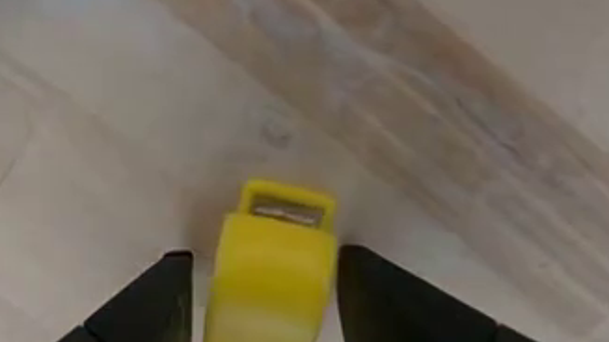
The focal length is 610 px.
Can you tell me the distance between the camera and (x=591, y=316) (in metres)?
0.116

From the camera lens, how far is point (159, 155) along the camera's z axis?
0.103m

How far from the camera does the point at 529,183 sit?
0.105 metres

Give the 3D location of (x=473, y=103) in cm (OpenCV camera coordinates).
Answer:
(2.6, -1.1, 10.0)

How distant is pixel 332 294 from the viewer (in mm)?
115

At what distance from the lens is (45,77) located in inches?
3.83

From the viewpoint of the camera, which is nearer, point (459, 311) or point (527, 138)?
point (459, 311)

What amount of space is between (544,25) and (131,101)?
0.213 feet

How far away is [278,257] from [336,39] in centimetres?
3.5

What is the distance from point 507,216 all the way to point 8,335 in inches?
4.00

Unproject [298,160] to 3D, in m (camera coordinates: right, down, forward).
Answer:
(-0.001, -0.002, 0.104)

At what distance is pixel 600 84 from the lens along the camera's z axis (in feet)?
0.323

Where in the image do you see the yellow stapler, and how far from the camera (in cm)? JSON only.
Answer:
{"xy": [263, 287], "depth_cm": 9.4}

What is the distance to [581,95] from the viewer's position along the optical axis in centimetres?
9.9

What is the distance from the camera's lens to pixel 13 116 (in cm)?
10.0
